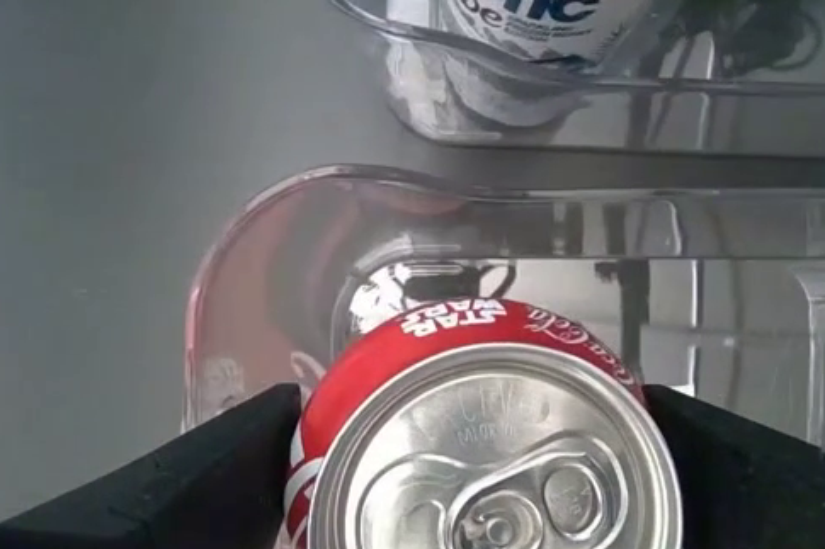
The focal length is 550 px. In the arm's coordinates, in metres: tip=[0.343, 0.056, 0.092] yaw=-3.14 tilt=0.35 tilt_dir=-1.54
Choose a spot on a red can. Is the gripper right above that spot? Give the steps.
Red can: pixel (489, 459)
Spot straight below the gripper: (482, 407)
Gap right in the picture ≈ -0.002 m
Gap up in the picture ≈ -0.001 m
Picture right, in the arm's axes = (cos(yaw), sin(yaw)) = (cos(-3.14), sin(-3.14)) = (-1.000, -0.002)
Picture up, in the arm's axes = (-sin(yaw), cos(yaw)) = (0.002, -1.000)
Move = gap right × picture right + gap up × picture up = -0.002 × (-1.000, -0.002) + (-0.001) × (0.002, -1.000) = (0.002, 0.001) m
New position = tip + move = (0.343, 0.056) + (0.002, 0.001) = (0.345, 0.057) m
Length of the move = √(0.002² + 0.001²) = 0.002 m
Lined up (within 0.02 m)? 0.002 < 0.02, so yes
